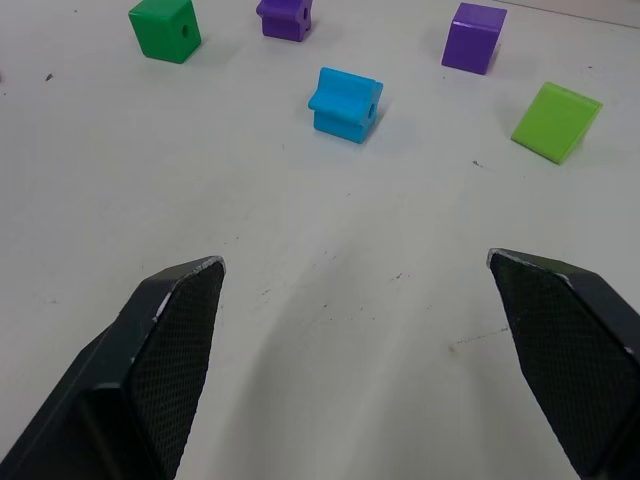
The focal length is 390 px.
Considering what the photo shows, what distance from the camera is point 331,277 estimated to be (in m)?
0.164

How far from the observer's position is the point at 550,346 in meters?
0.076

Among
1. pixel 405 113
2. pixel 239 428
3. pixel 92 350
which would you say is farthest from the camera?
pixel 405 113

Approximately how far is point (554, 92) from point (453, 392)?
6.00 inches

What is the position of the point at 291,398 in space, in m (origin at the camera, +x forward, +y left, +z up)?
(0.134, 0.010, -0.056)

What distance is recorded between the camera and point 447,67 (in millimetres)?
268

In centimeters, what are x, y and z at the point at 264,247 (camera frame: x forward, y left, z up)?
(17.2, 2.4, -0.5)

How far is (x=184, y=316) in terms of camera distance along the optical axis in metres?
0.075

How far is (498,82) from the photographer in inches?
10.19

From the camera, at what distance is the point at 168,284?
0.073m

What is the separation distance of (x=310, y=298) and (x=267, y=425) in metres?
0.049

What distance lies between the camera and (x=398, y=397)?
13.5 centimetres

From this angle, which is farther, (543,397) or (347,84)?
(347,84)

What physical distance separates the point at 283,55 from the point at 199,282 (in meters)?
0.229

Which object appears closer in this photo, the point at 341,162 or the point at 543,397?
the point at 543,397

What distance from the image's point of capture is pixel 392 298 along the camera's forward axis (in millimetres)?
159

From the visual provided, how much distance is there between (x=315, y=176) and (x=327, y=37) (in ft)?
0.472

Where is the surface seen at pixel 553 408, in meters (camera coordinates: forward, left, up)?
(0.076, -0.046, -0.034)

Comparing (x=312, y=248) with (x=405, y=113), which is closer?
(x=312, y=248)

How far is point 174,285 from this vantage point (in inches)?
2.88

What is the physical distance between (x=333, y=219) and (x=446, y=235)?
0.052 meters

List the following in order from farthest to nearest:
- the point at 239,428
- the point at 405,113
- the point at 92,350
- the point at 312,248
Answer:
the point at 405,113, the point at 312,248, the point at 239,428, the point at 92,350
